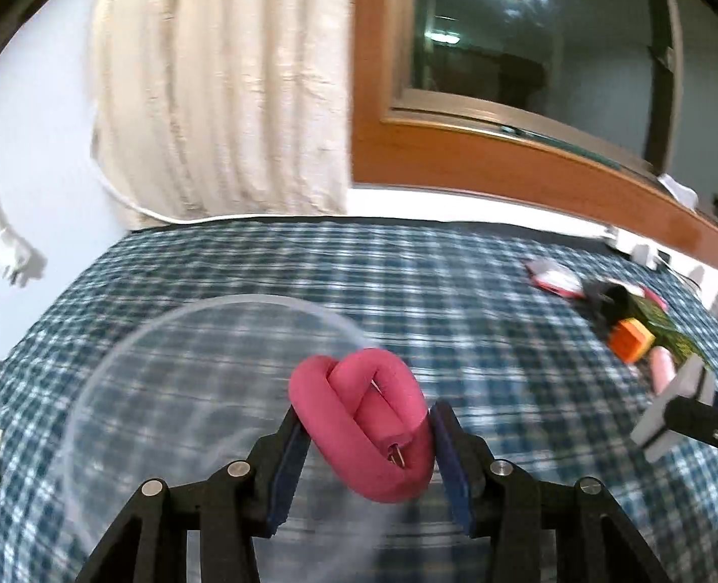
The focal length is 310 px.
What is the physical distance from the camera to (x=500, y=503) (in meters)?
0.06

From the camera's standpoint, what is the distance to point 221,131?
0.38 m

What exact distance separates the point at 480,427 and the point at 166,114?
0.54 metres

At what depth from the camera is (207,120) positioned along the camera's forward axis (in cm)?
36.8

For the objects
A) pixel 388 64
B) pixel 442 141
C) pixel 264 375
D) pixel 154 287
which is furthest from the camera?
pixel 442 141

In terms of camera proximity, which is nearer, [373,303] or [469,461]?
[469,461]

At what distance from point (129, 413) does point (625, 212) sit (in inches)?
31.55

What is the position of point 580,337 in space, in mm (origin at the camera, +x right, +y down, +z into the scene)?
(225, 40, 256)

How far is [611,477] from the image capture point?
0.13 m

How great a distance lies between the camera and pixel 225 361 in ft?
0.74

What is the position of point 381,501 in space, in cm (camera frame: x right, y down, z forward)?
(0.7, 6.6, 8.2)

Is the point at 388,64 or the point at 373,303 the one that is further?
the point at 388,64

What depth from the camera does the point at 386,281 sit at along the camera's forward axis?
0.33 m

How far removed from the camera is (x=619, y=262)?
433 mm

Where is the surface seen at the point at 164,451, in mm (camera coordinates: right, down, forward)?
(-129, 99, 153)

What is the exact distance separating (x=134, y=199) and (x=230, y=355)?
0.43 meters

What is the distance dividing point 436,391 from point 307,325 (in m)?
0.10

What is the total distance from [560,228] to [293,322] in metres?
0.52

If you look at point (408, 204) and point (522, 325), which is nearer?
point (522, 325)

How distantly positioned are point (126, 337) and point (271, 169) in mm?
322

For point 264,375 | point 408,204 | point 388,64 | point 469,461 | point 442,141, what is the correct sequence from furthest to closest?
point 408,204
point 442,141
point 388,64
point 264,375
point 469,461

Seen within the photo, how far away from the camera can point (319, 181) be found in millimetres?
463

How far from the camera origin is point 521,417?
18.1cm
